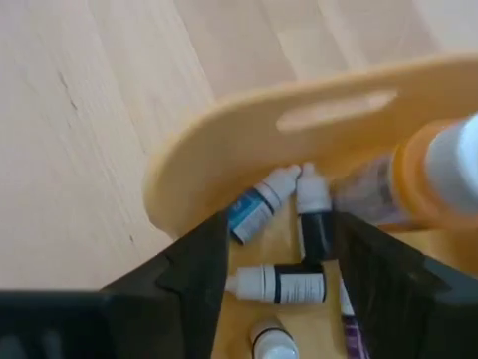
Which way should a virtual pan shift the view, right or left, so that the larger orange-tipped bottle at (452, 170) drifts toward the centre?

right

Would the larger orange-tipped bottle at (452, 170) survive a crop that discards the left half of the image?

yes

